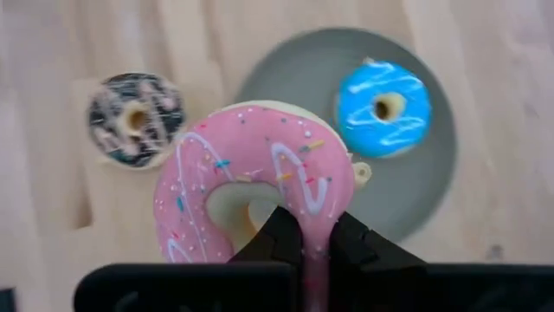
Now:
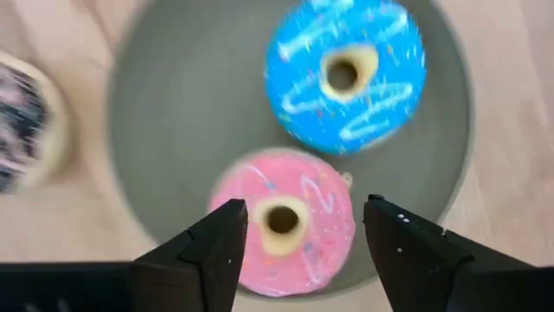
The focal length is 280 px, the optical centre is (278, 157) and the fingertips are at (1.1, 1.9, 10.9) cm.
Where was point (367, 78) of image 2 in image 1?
[397, 112]
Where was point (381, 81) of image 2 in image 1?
[405, 115]
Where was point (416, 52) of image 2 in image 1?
[426, 102]
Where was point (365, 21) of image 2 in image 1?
[399, 80]
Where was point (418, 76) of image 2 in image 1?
[426, 116]
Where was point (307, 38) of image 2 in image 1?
[368, 85]
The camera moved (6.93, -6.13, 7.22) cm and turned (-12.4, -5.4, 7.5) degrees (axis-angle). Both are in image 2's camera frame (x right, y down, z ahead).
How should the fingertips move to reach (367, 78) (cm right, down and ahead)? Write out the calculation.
Match in image 1: (397, 112)
Lens distortion: small
Without the rotation = (397, 112) rotated by (12.4, 5.4, -7.5) degrees = (427, 23)
Parallax in x = 427 - 367 = 60 px
Pixels from centre = 427 - 278 = 149 px
Depth = (focal length * move right - pixels from centre * move ahead) / parallax = (280 * 6.93 - 149 * 7.22) / 60 = (1940.4 - 1075.78) / 60 = 864.62 / 60 = 14.4 cm
Right of the camera = (x - centre x) * depth / focal length = (367 - 278) * 14.4 / 280 = 4.6 cm
Down from the camera = (y - centre y) * depth / focal length = (78 - 157) * 14.4 / 280 = -4.1 cm
Offset = (right, down, depth) - fingertips = (4.6, -4.1, 14.4) - (1.1, 1.9, 10.9) = (3.5, -6.0, 3.5) cm
Is that point where the fingertips would close? no
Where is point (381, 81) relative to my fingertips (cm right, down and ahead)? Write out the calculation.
Match in image 1: (405, 115)
Lens distortion: small
Without the rotation = (405, 115) rotated by (12.4, 5.4, -7.5) degrees = (437, 25)
Parallax in x = 437 - 381 = 56 px
Pixels from centre = 437 - 278 = 159 px
Depth = (focal length * move right - pixels from centre * move ahead) / parallax = (280 * 6.93 - 159 * 7.22) / 56 = (1940.4 - 1147.98) / 56 = 792.42 / 56 = 14.2 cm
Right of the camera = (x - centre x) * depth / focal length = (381 - 278) * 14.2 / 280 = 5.2 cm
Down from the camera = (y - centre y) * depth / focal length = (81 - 157) * 14.2 / 280 = -3.9 cm
Offset = (right, down, depth) - fingertips = (5.2, -3.9, 14.2) - (1.1, 1.9, 10.9) = (4.1, -5.8, 3.3) cm
Is that point where the fingertips would close? no
